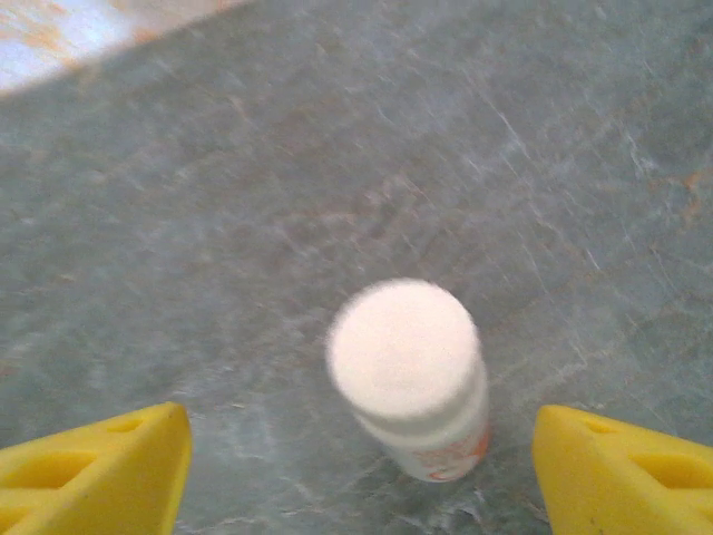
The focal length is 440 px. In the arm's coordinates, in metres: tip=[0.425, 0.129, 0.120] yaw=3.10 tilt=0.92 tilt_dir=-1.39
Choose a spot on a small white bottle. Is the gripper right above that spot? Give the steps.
Small white bottle: at (410, 373)
Spot straight below the gripper: (384, 433)
Error right in the image: about 0.008 m
Error up in the image: about 0.014 m
Image right, in the arm's axes = (cos(yaw), sin(yaw)) = (cos(3.10), sin(3.10)) = (-0.999, 0.042)
Image up, in the arm's axes = (-sin(yaw), cos(yaw)) = (-0.042, -0.999)
Move = error right * image right + error up * image up = 0.008 * (-0.999, 0.042) + 0.014 * (-0.042, -0.999) = (-0.009, -0.014) m
Goal = tip + move = (0.425, 0.129) + (-0.009, -0.014) = (0.416, 0.115) m
Length of the move = sqrt((-0.009)^2 + (-0.014)^2) = 0.017 m
Lined up (within 0.02 m)? 0.017 < 0.02, so yes
